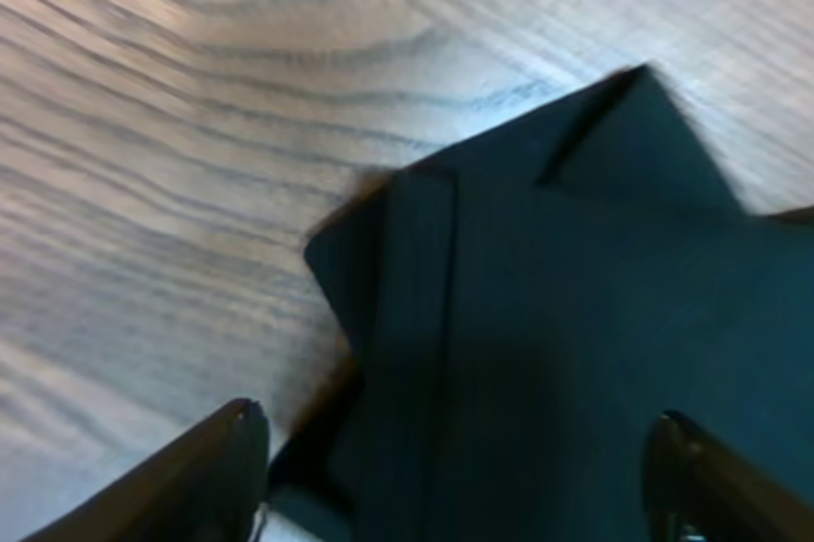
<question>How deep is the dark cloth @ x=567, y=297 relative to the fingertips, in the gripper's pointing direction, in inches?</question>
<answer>2.9</answer>
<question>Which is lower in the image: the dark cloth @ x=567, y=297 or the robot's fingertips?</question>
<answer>the robot's fingertips</answer>
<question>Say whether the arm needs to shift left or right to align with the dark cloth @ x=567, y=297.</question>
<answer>right</answer>
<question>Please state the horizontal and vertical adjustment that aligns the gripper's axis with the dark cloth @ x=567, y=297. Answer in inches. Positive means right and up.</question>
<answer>1.2, -1.0</answer>
